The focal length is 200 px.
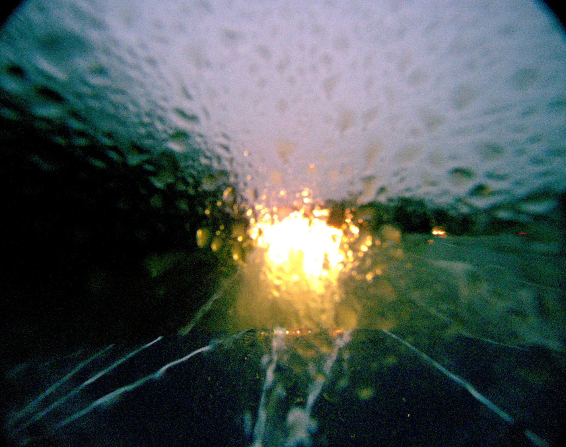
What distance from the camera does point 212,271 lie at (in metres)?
7.88

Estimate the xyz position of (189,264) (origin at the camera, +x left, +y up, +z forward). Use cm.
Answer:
(457, -199, 976)

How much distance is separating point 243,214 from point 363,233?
2243 centimetres

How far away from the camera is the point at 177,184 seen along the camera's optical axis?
45.4 feet

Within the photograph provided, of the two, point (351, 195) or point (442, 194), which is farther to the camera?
point (351, 195)

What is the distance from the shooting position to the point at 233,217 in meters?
34.7

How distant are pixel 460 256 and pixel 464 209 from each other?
384 cm

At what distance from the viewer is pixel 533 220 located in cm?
4973

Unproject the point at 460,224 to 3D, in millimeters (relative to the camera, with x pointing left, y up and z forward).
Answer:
(-14291, -131, 16502)

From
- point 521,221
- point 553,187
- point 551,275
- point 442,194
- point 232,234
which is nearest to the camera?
point 442,194

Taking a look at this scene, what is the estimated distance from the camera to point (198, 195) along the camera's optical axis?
17439 millimetres

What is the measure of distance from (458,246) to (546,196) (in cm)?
5046

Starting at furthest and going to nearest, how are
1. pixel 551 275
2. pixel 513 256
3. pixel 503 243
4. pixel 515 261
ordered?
pixel 503 243 → pixel 513 256 → pixel 515 261 → pixel 551 275

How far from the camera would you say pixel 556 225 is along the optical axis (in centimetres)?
4359

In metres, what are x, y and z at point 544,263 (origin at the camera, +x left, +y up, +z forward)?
(-10.06, -1.53, 7.88)

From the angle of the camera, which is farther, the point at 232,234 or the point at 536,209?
the point at 536,209

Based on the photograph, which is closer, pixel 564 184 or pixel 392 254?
pixel 392 254

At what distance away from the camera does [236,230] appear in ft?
104

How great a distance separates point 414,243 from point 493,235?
7779 centimetres

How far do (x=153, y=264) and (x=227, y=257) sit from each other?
3.80 metres

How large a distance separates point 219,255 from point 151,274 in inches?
190

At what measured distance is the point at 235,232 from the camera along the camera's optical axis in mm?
31037

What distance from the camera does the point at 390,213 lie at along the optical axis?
44074 mm
